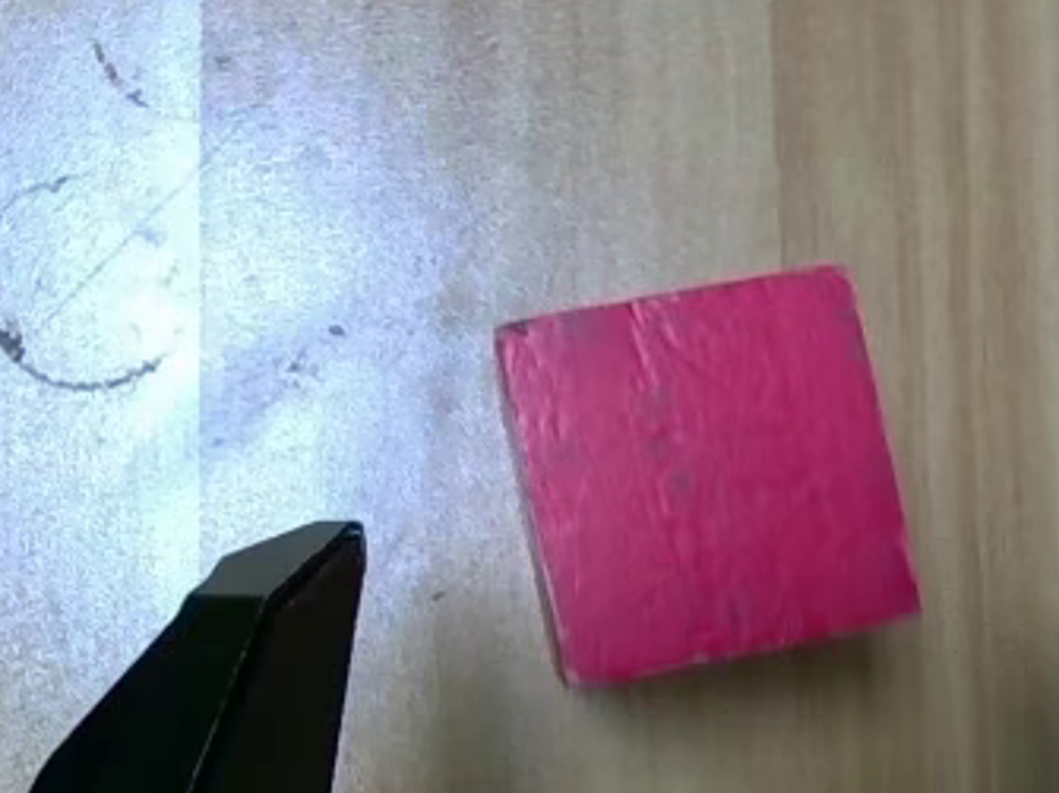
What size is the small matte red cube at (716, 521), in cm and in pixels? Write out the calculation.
True size ≈ 4.0 cm
Endpoints: (673, 295), (742, 655)
Apparent size = √((742 − 673)² + (655 − 295)²) = 367 px
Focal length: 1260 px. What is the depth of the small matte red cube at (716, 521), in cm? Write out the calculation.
Distance = focal length × true size ÷ apparent size = 1260 × 4.0 ÷ 367 = 13.7 cm
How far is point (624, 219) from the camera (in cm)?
17.4
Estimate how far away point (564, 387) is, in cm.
13.7
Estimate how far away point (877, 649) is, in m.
0.169
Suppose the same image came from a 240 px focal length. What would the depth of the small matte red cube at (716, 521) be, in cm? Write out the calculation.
Distance = focal length × true size ÷ apparent size = 240 × 4.0 ÷ 367 = 2.6 cm
